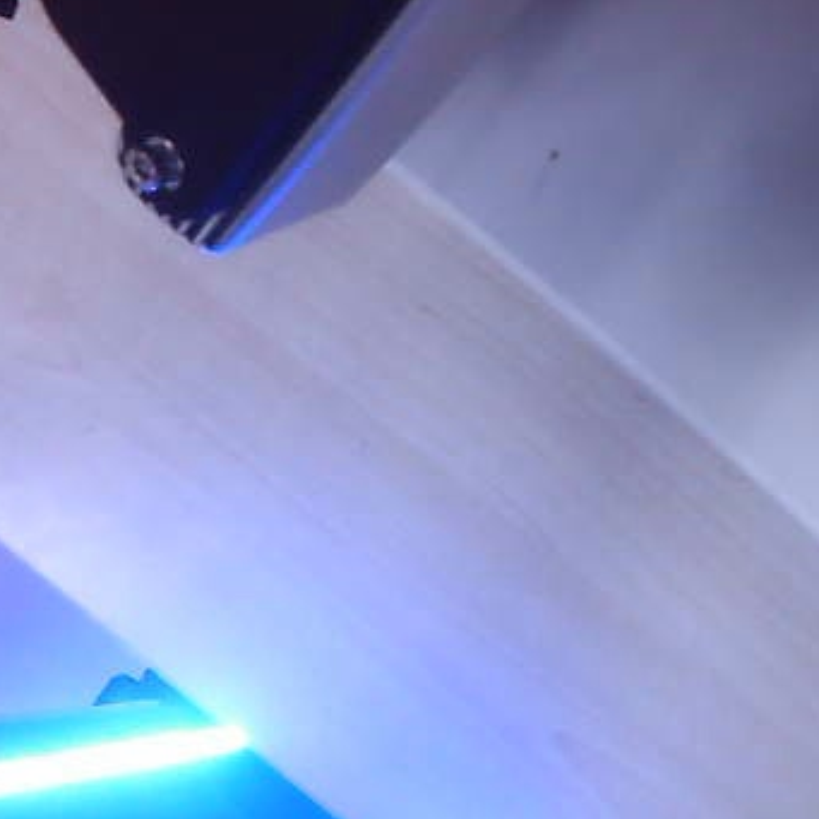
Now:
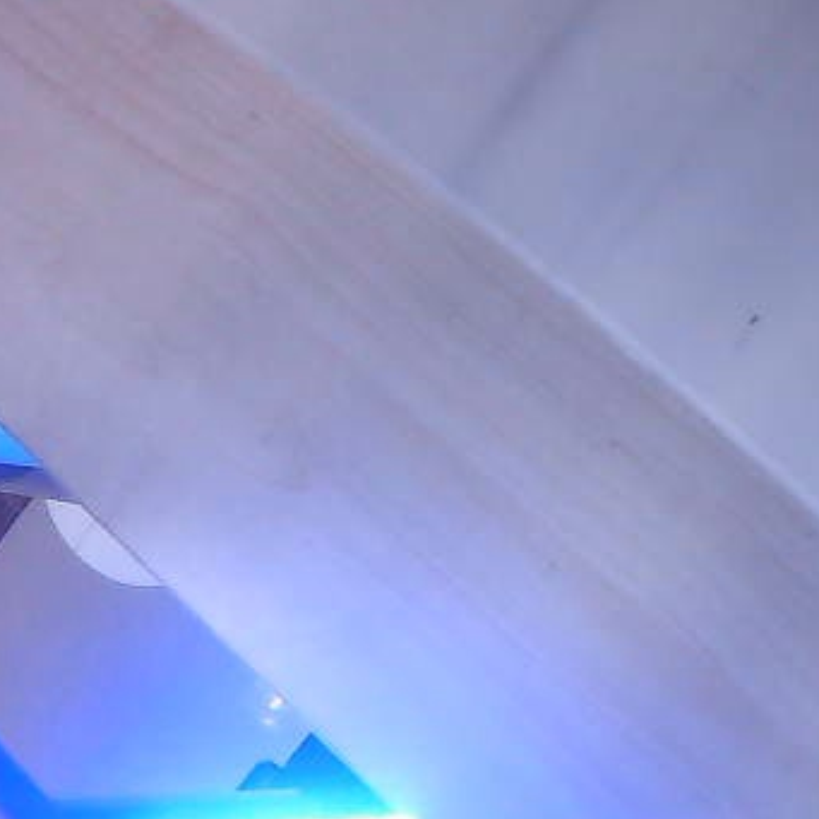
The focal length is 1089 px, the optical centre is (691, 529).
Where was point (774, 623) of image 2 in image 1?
[605, 494]
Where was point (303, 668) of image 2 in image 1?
[96, 568]
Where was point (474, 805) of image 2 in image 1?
[297, 702]
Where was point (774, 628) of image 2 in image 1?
[605, 499]
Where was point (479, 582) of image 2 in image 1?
[285, 465]
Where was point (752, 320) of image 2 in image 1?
[554, 158]
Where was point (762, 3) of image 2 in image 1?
out of view
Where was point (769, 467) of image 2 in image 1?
[580, 322]
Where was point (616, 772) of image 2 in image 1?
[446, 658]
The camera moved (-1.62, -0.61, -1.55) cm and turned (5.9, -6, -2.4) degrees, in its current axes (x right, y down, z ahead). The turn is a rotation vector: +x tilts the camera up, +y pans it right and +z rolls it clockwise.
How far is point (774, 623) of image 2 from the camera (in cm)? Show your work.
In image 1: (605, 494)
Lens distortion: small
With the camera's turn undone = (605, 494) rotated by (-5.9, 6, 2.4) degrees = (718, 605)
Disparity in x = 718 - 774 = -56 px
Pixels from centre = 718 - 691 = 27 px
Depth = (focal length × move right - pixels from centre × move ahead) / disparity = (1089 × (-1.62) - 27 × (-1.55)) / (-56) = (-1764.18 - (-41.85)) / (-56) = -1722.33 / (-56) = 30.8 cm
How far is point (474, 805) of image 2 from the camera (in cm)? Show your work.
In image 1: (297, 702)
Lens distortion: small
With the camera's turn undone = (297, 702) rotated by (-5.9, 6, 2.4) degrees = (406, 798)
Disparity in x = 406 - 474 = -68 px
Pixels from centre = 406 - 691 = -285 px
Depth = (focal length × move right - pixels from centre × move ahead) / disparity = (1089 × (-1.62) - (-285) × (-1.55)) / (-68) = (-1764.18 - 441.75) / (-68) = -2205.93 / (-68) = 32.4 cm
